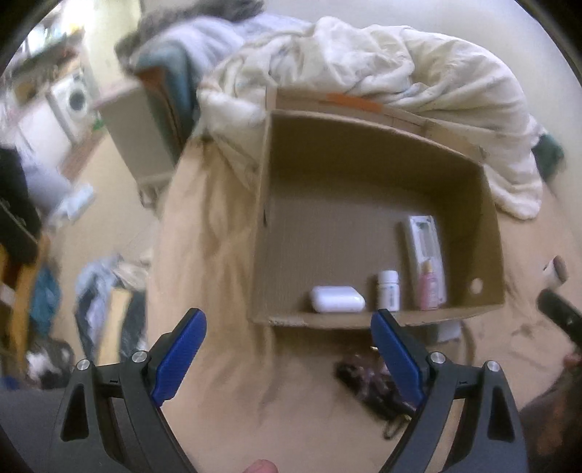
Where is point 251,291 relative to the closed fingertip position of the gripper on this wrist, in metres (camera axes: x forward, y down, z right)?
(0.023, -0.004, -0.025)

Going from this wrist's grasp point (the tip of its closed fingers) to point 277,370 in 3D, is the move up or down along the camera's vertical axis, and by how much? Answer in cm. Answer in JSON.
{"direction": "down", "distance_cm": 9.4}

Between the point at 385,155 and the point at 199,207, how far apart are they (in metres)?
0.264

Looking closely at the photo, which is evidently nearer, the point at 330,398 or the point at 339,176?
the point at 330,398

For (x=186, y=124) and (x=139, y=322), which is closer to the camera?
(x=186, y=124)

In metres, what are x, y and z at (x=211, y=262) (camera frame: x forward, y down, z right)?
(0.270, 0.019, -0.097)

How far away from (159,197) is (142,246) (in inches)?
8.71

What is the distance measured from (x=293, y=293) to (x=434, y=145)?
0.236 m

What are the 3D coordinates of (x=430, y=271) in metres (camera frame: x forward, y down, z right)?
(0.236, 0.029, 0.176)

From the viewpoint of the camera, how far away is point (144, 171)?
0.759 meters

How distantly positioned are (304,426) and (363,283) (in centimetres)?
17.8

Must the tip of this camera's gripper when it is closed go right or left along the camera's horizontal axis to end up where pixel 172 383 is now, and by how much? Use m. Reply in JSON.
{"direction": "left", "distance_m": 0.045}

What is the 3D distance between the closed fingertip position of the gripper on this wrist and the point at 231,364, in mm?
134

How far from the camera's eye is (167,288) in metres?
0.255

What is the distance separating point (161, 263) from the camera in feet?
0.905

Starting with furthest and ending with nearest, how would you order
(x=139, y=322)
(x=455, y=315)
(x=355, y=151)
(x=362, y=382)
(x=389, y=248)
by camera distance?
(x=139, y=322) → (x=389, y=248) → (x=355, y=151) → (x=362, y=382) → (x=455, y=315)

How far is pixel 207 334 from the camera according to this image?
8.90 inches

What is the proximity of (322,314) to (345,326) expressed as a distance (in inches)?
2.02

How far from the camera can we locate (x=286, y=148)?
9.16 inches

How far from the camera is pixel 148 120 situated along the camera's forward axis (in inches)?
21.40

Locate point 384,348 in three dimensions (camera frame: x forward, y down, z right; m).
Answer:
(0.089, 0.046, 0.044)

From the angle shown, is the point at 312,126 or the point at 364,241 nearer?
the point at 312,126

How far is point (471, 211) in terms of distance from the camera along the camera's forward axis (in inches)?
9.01

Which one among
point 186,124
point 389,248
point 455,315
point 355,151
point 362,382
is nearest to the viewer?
point 455,315

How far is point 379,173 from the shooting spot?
0.266 metres

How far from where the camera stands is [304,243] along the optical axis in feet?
0.866

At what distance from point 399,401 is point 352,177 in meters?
0.284
